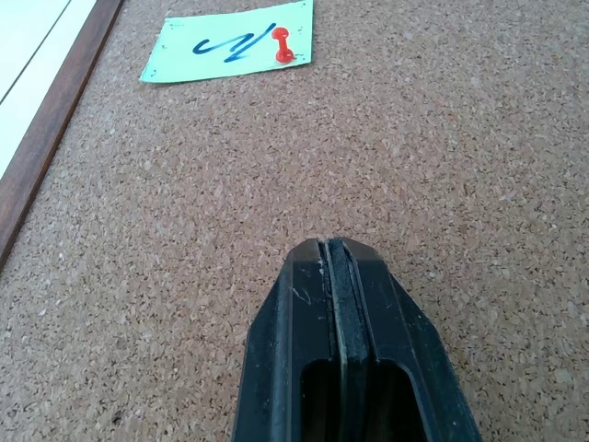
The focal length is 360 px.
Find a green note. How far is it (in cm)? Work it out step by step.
Position in the image: (222, 45)
Endpoints: (152, 53), (311, 32)
Apparent span = sqrt((311 - 152)^2 + (53 - 32)^2) = 160 px
Physical span: about 7.9 cm
Depth = focal length * physical span / apparent span = 360 * 7.9 / 160 = 17.8 cm
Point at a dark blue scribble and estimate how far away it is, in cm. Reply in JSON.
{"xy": [246, 37], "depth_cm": 17.2}
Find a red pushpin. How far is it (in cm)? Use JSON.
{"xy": [285, 55], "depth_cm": 15.9}
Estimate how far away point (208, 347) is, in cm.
9.9
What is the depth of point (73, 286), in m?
0.116
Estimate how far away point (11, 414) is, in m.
0.099
